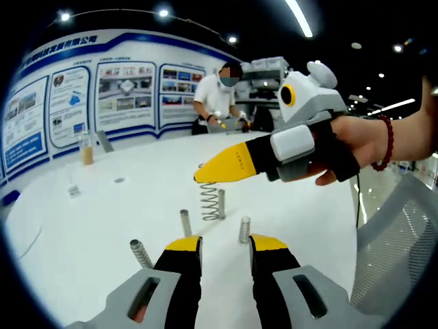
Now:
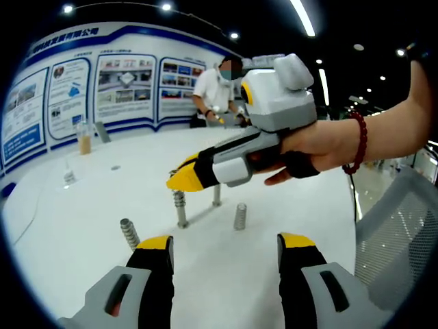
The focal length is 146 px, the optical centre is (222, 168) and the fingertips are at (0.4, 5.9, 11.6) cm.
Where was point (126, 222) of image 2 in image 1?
[136, 243]
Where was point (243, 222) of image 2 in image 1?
[247, 235]
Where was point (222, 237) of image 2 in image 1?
[226, 250]
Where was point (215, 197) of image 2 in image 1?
[220, 210]
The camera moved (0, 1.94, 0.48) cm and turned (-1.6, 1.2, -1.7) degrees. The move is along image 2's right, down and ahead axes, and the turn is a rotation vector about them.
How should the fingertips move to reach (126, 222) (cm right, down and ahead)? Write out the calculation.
In image 1: (136, 243)
Lens distortion: too large to triangulate
Estimated depth ≈ 12.1 cm
Right of the camera ≈ -10.0 cm
Down from the camera ≈ 5.7 cm
Offset = (right, down, depth) - fingertips = (-10.0, 5.7, 12.1) - (0.4, 5.9, 11.6) = (-10.4, -0.2, 0.5) cm
Is that point where the fingertips would close? no
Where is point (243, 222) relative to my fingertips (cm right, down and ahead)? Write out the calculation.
In image 1: (247, 235)
Lens distortion: small
Corrected for the turn = (247, 235) rotated by (1.6, -1.2, 1.7) degrees = (242, 231)
Parallax in y = 231 - 222 = 9 px, too small to triangulate
Estimated depth ≈ 20.7 cm
Right of the camera ≈ 3.2 cm
Down from the camera ≈ 8.1 cm
Offset = (right, down, depth) - fingertips = (3.2, 8.1, 20.7) - (0.4, 5.9, 11.6) = (2.8, 2.2, 9.1) cm
Is that point where the fingertips would close? no
